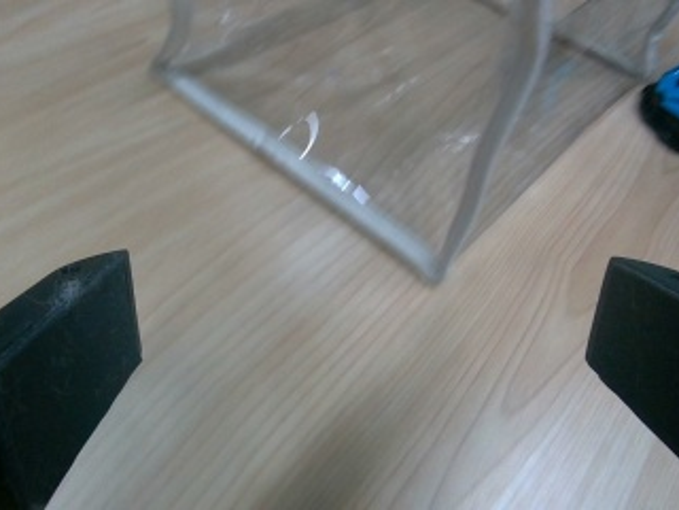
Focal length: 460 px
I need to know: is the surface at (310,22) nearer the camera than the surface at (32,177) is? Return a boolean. false
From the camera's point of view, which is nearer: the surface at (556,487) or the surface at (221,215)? the surface at (556,487)
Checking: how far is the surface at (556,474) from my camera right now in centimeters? The depth is 16.2 cm.
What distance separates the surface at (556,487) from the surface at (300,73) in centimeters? About 24.6 cm apart.
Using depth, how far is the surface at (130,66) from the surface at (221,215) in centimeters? That's roughly 12.8 cm.
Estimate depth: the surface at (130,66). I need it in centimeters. 26.6 cm, roughly.
